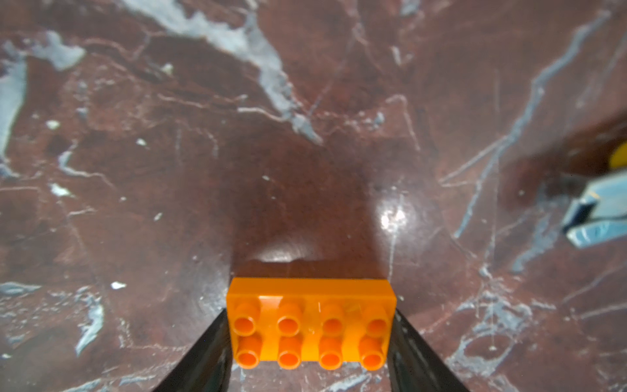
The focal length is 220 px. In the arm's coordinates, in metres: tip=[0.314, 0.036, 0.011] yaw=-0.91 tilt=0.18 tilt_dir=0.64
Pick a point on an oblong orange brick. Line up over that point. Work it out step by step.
Oblong orange brick: pixel (311, 325)
Spot straight below the gripper: (309, 318)
Offset right in the image: about 0.001 m
Offset up in the image: about 0.004 m
Image right, in the arm's axes = (cos(yaw), sin(yaw)) = (cos(-0.91), sin(-0.91)) = (0.614, -0.790)
Image up, in the arm's axes = (-sin(yaw), cos(yaw)) = (0.790, 0.614)
Move = offset right * image right + offset up * image up = 0.001 * (0.614, -0.790) + 0.004 * (0.790, 0.614) = (0.004, 0.002) m
New position = tip + move = (0.314, 0.036) + (0.004, 0.002) = (0.318, 0.038) m
Length of the move = sqrt(0.004^2 + 0.002^2) = 0.004 m
Lined up before the move (within 0.02 m)? 0.004 < 0.02, so yes
